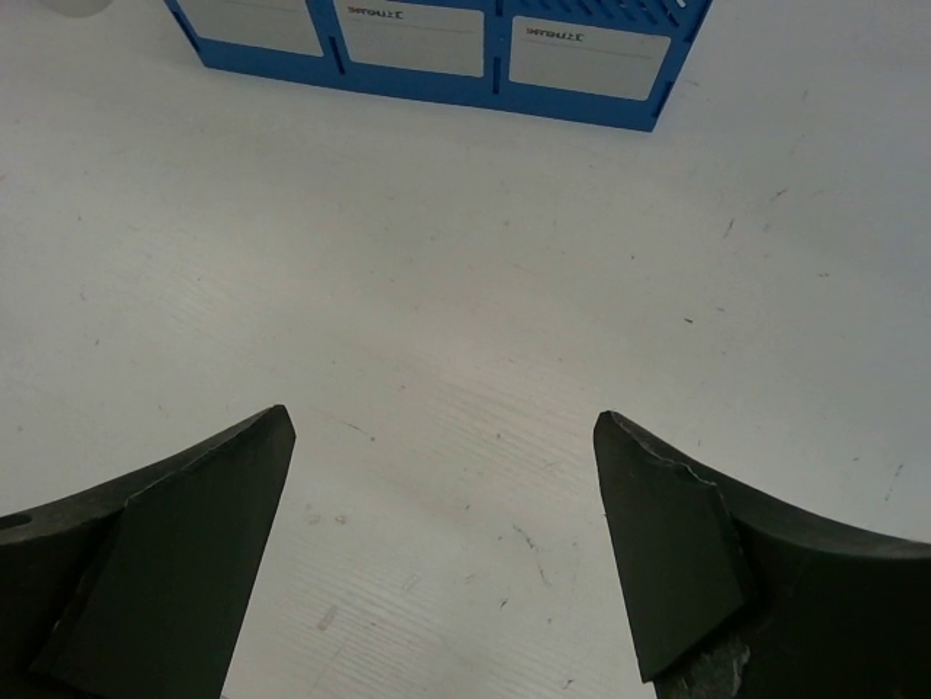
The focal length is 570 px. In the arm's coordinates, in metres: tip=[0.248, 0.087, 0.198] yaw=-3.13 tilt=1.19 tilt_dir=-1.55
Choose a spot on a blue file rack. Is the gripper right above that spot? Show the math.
Blue file rack: at (597, 61)
Going straight down, the gripper lands at: (463, 482)
Gap right in the image ≈ 0.080 m
Gap up in the image ≈ 0.236 m
Image right, in the arm's axes = (cos(yaw), sin(yaw)) = (cos(-3.13), sin(-3.13)) = (-1.000, -0.012)
Image up, in the arm's axes = (-sin(yaw), cos(yaw)) = (0.012, -1.000)
Move = gap right · image right + gap up · image up = 0.080 · (-1.000, -0.012) + 0.236 · (0.012, -1.000) = (-0.077, -0.237) m
New position = tip + move = (0.248, 0.087) + (-0.077, -0.237) = (0.171, -0.150) m
Length of the move = √((-0.077)² + (-0.237)²) = 0.249 m
Lined up (within 0.02 m)? 0.249 ≥ 0.02, so no
